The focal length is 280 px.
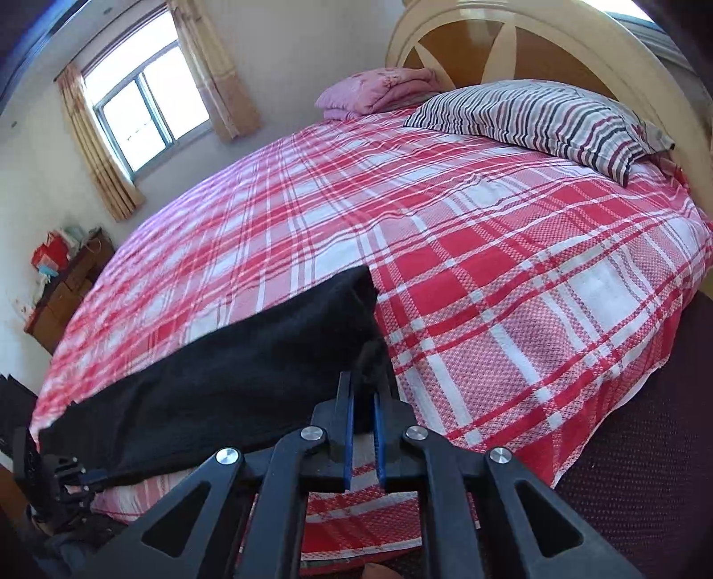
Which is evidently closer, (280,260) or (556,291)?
(556,291)

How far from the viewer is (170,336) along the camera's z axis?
30.4 cm

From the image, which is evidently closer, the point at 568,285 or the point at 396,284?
the point at 568,285

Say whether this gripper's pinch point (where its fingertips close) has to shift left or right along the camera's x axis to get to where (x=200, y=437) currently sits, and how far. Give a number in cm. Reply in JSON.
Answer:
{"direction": "left", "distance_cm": 11.8}

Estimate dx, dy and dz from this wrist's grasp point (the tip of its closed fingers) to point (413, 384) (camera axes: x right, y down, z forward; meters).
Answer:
(0.026, 0.003, 0.004)

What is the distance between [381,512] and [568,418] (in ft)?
0.31

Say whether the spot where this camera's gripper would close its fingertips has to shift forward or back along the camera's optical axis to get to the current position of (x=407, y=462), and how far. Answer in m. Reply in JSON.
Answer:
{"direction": "back", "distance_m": 0.058}

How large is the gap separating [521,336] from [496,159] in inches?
13.02

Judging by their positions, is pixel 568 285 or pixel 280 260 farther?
pixel 280 260

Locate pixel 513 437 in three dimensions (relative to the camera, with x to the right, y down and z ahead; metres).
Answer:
(0.069, 0.058, 0.098)

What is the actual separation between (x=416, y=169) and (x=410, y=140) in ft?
0.65

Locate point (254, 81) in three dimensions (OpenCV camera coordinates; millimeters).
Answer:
(-838, -1803, 1518)

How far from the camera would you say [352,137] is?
2.222 ft

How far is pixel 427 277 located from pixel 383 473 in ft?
0.46

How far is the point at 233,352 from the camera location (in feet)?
0.68

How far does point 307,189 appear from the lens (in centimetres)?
49.7

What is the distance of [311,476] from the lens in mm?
66

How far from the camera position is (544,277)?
138 millimetres

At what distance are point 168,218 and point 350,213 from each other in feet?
3.27

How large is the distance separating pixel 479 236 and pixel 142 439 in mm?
342

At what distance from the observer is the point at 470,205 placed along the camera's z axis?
23.5cm

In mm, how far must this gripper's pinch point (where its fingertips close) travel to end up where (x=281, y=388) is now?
75

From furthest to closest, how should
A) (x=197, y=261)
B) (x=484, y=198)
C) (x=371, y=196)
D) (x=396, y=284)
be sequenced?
(x=197, y=261)
(x=371, y=196)
(x=484, y=198)
(x=396, y=284)

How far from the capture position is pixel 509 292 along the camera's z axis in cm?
14.3

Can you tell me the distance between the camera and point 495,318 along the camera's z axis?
0.14 m

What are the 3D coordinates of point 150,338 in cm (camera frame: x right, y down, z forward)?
(-31.9, 5.0, 32.7)

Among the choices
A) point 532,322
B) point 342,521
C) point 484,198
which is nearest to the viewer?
point 342,521
